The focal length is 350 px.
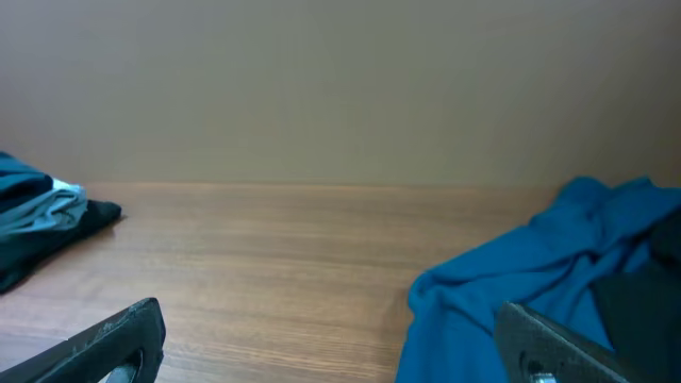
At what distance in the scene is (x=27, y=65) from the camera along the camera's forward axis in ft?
2.123

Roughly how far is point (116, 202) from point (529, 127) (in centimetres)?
73.6

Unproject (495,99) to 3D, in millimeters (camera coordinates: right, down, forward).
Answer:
(245, -141, 533)

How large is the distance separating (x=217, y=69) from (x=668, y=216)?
0.664 m

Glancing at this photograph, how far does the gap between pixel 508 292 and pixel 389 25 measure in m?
0.396

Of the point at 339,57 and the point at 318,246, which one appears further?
the point at 339,57

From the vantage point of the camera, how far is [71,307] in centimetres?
39.2

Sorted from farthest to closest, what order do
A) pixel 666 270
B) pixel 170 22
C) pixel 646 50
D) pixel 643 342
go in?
pixel 170 22 → pixel 646 50 → pixel 666 270 → pixel 643 342

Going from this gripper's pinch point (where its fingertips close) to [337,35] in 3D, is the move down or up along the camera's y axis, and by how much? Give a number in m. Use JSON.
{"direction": "up", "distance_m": 0.273}

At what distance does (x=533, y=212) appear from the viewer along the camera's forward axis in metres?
0.517

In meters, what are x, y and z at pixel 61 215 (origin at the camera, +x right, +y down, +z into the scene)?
(-0.402, 0.036, 0.498)

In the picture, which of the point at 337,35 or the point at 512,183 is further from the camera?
the point at 512,183

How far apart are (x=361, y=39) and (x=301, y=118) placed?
0.535 ft

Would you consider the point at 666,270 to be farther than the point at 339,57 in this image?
No

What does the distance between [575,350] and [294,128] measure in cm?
57.8

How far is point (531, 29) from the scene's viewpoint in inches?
18.92

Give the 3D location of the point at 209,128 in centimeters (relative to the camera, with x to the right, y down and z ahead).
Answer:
(-23.9, -11.6, 64.2)

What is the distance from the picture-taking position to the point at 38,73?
651mm

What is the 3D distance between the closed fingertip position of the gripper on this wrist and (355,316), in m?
0.278

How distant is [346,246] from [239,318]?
16.7cm

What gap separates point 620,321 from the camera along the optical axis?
0.293m

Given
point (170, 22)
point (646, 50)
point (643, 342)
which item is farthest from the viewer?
point (170, 22)

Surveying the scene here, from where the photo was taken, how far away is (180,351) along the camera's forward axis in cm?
32.9

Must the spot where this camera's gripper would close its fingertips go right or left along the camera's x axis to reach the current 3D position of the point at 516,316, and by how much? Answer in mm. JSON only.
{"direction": "right", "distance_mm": 45}

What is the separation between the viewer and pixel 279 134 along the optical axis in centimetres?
62.3

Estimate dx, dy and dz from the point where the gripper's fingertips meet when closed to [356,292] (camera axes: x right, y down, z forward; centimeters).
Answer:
(2.2, 7.9, 29.3)

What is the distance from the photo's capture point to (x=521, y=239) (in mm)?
422
